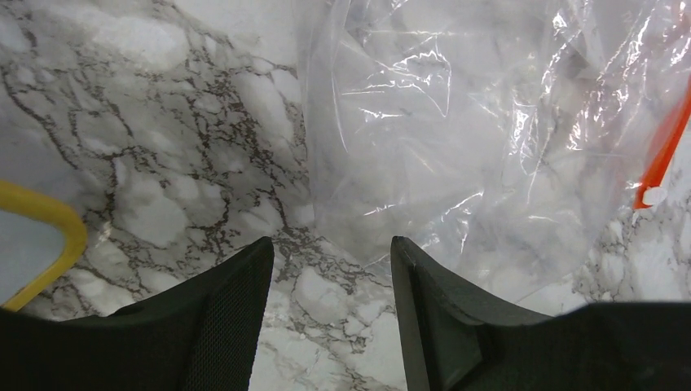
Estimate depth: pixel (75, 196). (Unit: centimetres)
13.6 centimetres

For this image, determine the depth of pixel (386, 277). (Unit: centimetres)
20.6 centimetres

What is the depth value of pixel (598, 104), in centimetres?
24.7 centimetres

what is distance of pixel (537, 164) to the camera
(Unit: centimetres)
23.4 centimetres

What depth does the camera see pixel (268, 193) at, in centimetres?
16.6 centimetres

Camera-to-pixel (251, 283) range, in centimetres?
11.6 centimetres

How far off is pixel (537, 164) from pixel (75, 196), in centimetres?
25.3 centimetres

